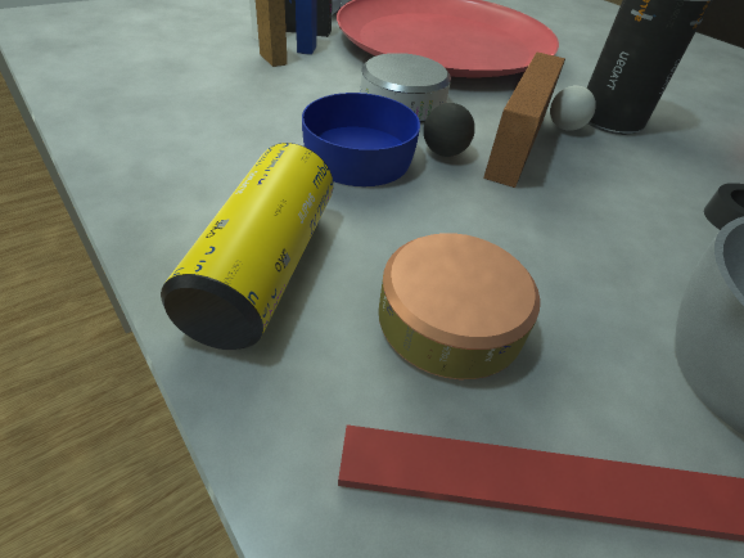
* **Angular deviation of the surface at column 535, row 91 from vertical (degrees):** 90
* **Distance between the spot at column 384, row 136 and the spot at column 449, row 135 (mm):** 63
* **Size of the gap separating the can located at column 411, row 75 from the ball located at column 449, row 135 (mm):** 29
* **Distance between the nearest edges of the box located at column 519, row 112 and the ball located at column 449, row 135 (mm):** 20
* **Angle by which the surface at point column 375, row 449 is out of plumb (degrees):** 90
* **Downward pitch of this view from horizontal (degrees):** 45
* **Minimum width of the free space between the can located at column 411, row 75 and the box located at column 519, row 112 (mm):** 64
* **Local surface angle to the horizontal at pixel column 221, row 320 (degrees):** 90
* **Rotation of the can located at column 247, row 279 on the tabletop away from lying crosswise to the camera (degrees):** 77
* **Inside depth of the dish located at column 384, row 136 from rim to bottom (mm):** 29
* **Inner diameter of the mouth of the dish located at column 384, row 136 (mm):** 91
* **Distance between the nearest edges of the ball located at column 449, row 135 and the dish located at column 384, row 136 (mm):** 8
